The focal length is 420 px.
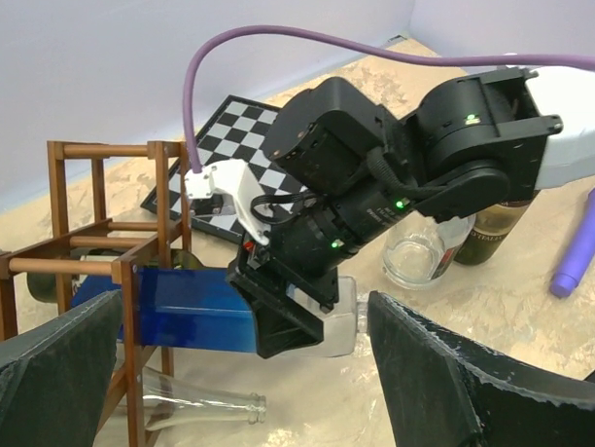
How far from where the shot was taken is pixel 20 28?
0.56 m

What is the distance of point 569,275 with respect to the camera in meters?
0.60

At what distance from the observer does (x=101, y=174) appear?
1.792ft

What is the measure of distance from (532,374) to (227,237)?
0.58m

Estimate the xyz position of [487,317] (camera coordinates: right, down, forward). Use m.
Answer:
(0.261, 0.130, 0.593)

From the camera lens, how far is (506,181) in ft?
0.89

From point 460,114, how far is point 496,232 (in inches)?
13.48

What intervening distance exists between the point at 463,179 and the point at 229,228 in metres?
0.43

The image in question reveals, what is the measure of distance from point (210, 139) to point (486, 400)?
742 mm

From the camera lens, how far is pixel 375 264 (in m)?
0.64

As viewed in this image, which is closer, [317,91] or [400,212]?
[317,91]

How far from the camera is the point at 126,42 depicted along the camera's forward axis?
65.7cm

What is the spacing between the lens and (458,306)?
1.976 ft

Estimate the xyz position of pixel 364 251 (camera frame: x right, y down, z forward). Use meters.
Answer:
(0.101, 0.043, 0.651)

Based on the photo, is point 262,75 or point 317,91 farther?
point 262,75

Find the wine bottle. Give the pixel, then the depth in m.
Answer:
[184,308], 0.384 m

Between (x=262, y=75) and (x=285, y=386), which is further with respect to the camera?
(x=262, y=75)

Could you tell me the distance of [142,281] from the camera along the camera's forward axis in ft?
1.35
